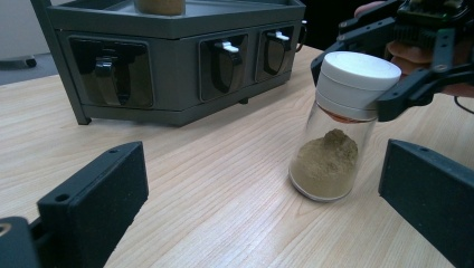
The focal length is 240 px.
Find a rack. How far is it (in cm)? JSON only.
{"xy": [185, 61], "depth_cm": 28.2}
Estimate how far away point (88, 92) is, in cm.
29.0
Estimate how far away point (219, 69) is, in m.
0.32
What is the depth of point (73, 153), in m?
0.27
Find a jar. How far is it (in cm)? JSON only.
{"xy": [335, 151], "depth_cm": 21.0}
